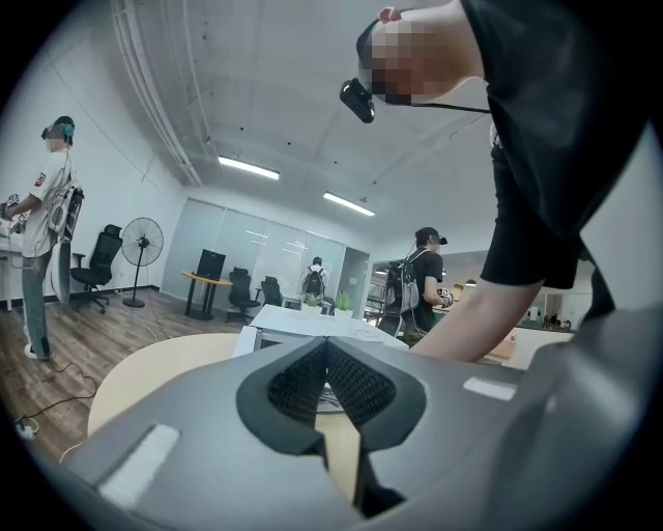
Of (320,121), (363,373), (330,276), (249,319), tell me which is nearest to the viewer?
(363,373)

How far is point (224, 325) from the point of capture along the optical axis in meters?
2.712

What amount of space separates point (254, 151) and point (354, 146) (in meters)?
2.501

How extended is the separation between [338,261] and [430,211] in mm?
3175

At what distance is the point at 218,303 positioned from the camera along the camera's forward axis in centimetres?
320.7

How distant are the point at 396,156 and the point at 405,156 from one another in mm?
197

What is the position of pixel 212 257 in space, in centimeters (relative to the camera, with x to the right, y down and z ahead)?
(-226.5, -10.7, 260.5)

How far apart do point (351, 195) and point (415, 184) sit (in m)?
1.855

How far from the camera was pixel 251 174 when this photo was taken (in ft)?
12.667

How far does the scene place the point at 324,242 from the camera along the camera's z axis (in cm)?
480.5

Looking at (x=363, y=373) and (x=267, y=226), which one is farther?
(x=267, y=226)

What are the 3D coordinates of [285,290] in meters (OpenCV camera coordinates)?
(-1.217, 0.757, 4.129)

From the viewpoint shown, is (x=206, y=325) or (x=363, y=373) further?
(x=206, y=325)

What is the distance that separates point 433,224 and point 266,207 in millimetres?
4639

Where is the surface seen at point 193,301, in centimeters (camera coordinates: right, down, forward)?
(-328.7, 91.7, 298.5)

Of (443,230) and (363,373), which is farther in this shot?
(443,230)

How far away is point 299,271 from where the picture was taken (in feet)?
14.324

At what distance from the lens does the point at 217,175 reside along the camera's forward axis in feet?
11.245

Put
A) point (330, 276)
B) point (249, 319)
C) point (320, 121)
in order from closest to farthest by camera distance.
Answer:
point (320, 121) → point (249, 319) → point (330, 276)

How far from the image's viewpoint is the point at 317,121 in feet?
7.818

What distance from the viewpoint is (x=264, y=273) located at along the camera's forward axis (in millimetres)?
3937

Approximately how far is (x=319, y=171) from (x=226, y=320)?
4.236 meters

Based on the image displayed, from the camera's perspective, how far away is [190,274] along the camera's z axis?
7.729ft
